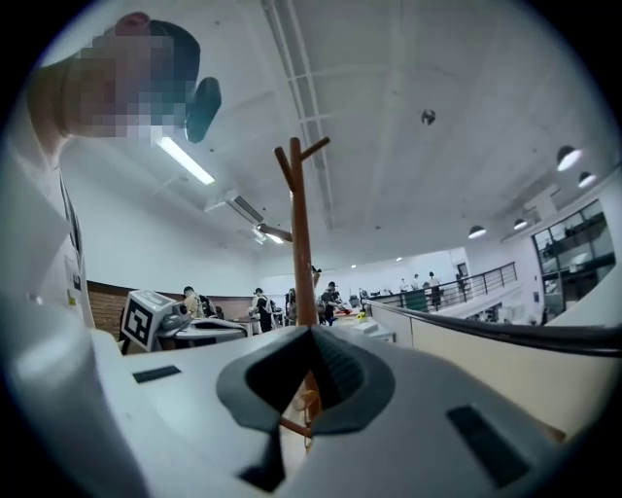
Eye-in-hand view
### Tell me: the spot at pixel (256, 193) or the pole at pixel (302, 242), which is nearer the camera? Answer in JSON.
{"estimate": "pole at pixel (302, 242)"}

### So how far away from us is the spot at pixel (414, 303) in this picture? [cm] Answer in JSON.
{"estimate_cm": 404}

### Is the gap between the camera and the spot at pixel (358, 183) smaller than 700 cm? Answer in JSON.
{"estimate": true}

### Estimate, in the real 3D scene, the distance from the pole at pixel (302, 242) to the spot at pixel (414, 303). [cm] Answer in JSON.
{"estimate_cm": 530}

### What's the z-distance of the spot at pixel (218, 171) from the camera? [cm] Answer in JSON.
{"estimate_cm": 214}

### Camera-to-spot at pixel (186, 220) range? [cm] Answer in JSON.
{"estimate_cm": 266}

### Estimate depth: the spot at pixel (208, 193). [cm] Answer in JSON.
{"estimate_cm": 250}

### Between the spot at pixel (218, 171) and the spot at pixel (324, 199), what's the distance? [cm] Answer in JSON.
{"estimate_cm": 226}

